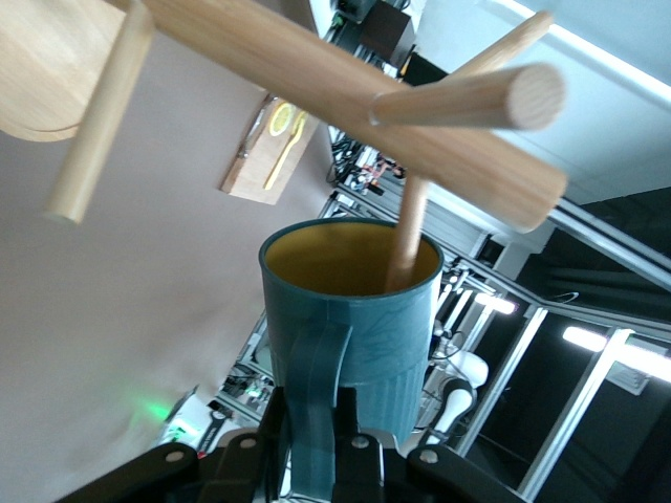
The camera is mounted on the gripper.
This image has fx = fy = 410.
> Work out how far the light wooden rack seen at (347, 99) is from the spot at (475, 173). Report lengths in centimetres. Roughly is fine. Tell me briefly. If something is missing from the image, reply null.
I get 5 cm.
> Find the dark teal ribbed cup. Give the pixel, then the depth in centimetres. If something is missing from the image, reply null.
(351, 325), 14 cm
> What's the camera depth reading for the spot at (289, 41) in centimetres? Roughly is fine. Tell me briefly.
About 13 cm.
